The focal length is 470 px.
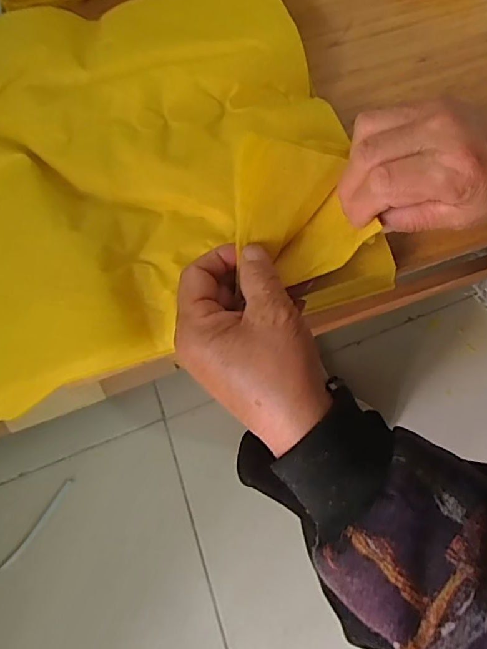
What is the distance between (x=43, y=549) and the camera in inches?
31.36

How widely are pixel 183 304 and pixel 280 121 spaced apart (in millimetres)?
152

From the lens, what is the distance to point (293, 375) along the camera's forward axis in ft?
0.77

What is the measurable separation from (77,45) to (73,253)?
16.7 cm

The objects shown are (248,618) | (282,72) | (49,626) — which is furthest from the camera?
(49,626)

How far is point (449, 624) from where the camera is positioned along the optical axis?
209 millimetres

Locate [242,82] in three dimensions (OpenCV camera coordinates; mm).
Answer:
(4, -180, 335)

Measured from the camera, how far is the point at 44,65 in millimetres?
350

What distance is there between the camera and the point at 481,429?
0.69 metres

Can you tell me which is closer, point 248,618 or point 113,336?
point 113,336

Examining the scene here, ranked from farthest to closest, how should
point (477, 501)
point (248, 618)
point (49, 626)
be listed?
point (49, 626), point (248, 618), point (477, 501)

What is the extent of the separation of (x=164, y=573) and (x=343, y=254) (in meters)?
0.67

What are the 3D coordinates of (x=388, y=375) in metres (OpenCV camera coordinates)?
(0.244, 0.079, 0.739)

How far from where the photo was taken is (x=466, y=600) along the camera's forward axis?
8.11 inches

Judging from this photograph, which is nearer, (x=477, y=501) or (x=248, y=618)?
(x=477, y=501)

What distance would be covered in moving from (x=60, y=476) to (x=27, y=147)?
0.59 meters

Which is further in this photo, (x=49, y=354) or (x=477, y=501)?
(x=49, y=354)

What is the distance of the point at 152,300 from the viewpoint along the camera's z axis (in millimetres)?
307

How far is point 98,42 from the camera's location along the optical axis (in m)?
0.35

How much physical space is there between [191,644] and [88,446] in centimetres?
32.4

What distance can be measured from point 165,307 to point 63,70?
18.9cm

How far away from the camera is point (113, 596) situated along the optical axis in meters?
0.77

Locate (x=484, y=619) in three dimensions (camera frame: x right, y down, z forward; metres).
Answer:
(0.109, 0.130, 0.202)
